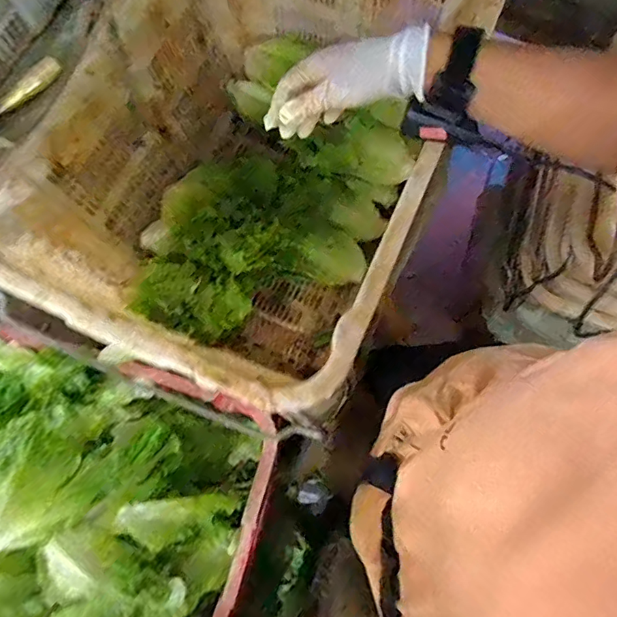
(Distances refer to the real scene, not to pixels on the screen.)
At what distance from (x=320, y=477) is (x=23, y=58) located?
107.1cm

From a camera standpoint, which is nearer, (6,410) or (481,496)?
(481,496)

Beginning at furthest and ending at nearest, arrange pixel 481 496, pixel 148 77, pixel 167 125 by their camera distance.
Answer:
pixel 167 125 > pixel 148 77 > pixel 481 496

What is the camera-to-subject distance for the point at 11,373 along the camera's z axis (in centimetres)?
87.4

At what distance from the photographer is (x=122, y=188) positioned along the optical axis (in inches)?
31.03

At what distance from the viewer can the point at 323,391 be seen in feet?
1.66

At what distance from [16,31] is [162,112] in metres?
0.23

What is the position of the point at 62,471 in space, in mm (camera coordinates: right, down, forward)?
(-352, 231, 749)

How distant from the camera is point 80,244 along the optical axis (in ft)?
2.45

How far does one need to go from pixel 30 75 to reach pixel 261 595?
1222mm

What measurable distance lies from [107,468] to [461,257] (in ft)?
2.69

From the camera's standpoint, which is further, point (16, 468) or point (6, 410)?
point (6, 410)

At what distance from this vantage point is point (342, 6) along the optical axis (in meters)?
0.79

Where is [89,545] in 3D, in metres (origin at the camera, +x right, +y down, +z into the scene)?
(-0.304, 0.328, 0.734)

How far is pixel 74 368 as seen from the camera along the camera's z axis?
0.88 m

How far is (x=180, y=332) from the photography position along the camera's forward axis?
80.6cm

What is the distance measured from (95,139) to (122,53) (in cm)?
12.3

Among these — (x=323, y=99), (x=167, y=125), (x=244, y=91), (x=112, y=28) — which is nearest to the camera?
(x=323, y=99)

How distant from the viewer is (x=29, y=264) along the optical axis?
63.6 cm

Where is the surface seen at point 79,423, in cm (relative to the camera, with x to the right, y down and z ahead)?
(-35.7, 17.5, 80.7)

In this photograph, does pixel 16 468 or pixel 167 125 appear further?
pixel 167 125

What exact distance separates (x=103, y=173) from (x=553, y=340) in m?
0.83

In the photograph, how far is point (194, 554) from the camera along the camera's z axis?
2.774 feet
